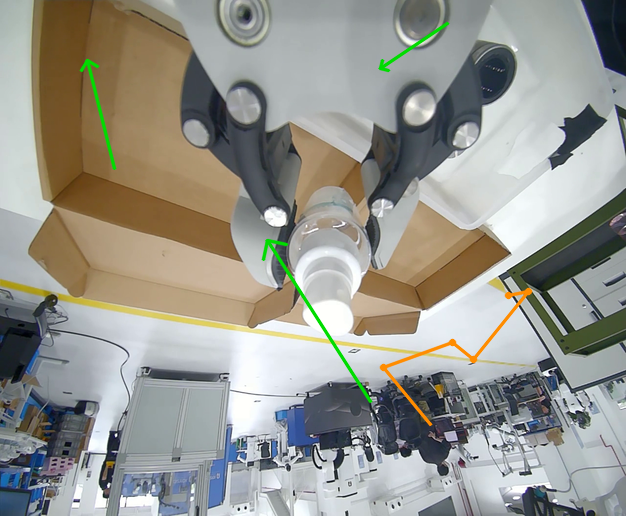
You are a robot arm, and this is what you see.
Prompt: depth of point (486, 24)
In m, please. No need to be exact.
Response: 0.2

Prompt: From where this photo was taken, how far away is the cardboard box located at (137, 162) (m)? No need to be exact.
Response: 0.3

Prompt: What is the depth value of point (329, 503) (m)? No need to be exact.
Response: 4.1

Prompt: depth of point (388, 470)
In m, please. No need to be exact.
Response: 4.8

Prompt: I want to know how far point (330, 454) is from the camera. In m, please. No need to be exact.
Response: 3.1

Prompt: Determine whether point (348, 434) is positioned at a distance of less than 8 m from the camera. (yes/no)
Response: Yes

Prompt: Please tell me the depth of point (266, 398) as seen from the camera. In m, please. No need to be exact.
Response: 3.6

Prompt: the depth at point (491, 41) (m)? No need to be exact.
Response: 0.2

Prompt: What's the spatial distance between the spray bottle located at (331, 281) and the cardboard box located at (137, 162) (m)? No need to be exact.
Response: 0.3

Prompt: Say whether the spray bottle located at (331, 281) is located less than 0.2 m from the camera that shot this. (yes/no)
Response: Yes

